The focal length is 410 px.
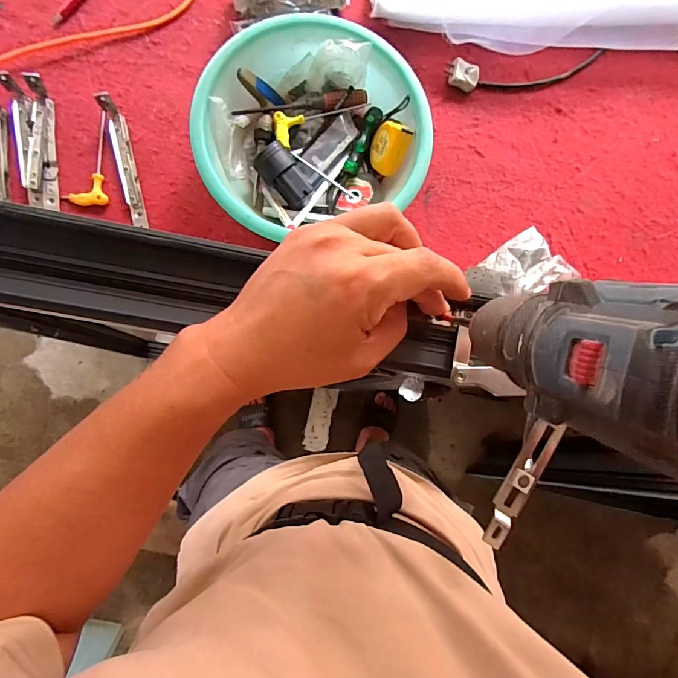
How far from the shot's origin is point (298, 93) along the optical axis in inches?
25.64

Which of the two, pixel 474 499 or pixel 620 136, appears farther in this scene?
pixel 474 499

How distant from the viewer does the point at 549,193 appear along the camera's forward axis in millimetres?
693

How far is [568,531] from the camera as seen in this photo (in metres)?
1.529

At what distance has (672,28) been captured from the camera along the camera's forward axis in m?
0.706

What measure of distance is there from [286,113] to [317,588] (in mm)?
630

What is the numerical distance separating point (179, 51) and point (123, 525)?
71.3 cm

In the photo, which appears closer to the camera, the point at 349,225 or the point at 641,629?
the point at 349,225

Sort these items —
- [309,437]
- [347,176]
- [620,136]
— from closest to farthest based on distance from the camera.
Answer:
1. [347,176]
2. [620,136]
3. [309,437]

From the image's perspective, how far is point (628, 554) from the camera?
1495 mm

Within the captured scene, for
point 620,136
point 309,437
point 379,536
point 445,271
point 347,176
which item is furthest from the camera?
point 309,437

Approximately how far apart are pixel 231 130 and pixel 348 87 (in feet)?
0.612

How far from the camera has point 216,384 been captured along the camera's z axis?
0.243m

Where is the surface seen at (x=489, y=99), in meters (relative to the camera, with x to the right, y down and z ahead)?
(0.254, -0.404, 0.697)

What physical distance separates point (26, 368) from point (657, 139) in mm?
1751

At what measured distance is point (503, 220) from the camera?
2.226 feet

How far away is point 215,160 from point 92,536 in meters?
0.485

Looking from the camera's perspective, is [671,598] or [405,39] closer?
[405,39]

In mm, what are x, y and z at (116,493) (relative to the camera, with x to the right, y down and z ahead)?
(-136, 95, 253)

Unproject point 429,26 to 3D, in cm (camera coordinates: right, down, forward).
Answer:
(14.2, -49.1, 64.9)

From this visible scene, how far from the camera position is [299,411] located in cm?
144.6

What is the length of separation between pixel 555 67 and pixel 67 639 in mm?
964

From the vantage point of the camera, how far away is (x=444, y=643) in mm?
253
